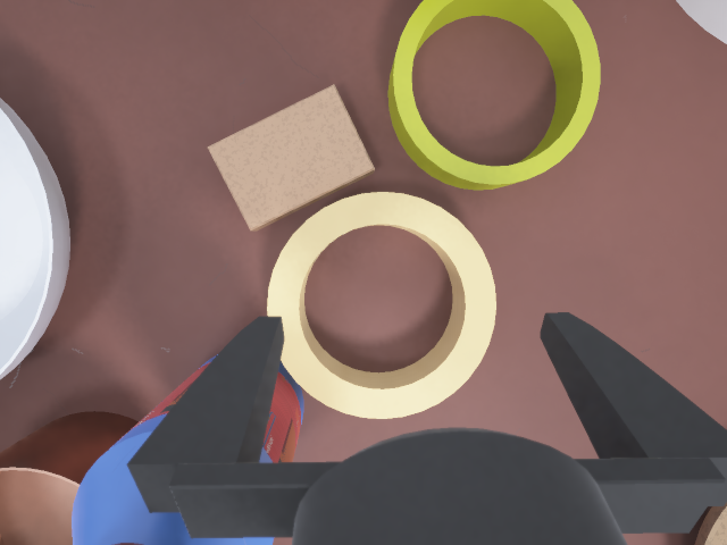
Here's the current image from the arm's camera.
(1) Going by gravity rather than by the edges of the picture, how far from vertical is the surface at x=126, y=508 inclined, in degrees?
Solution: ~34 degrees
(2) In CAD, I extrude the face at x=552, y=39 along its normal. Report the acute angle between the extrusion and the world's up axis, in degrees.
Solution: ~90 degrees
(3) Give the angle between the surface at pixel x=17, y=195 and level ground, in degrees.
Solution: ~0 degrees
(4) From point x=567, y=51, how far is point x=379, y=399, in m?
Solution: ~0.181 meters
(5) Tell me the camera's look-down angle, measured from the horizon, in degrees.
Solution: ~85 degrees
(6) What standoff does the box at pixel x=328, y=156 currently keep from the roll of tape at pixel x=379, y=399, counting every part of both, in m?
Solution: ~0.006 meters
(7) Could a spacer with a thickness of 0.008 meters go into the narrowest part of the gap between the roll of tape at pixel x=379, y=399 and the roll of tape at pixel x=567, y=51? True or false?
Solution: true
